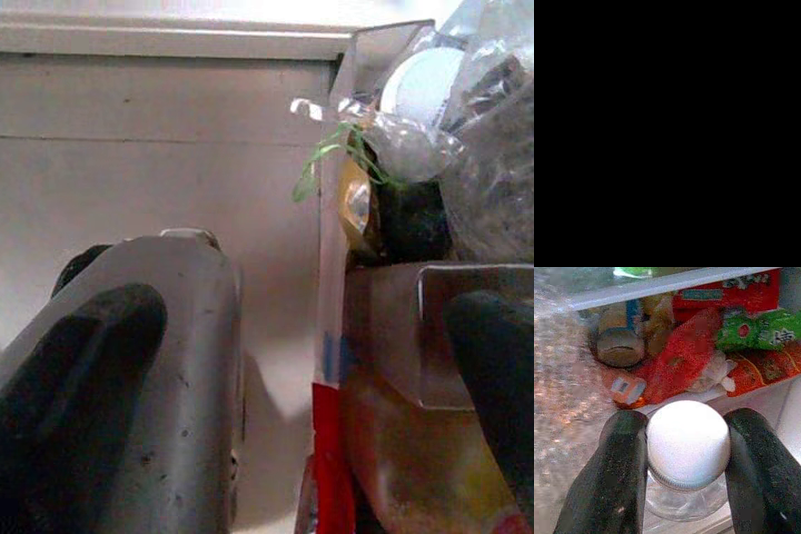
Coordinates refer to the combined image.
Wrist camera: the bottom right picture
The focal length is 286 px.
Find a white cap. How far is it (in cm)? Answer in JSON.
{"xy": [687, 444], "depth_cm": 8.7}
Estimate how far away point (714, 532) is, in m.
0.69
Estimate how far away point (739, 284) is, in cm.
50.2
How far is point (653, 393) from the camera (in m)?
0.51
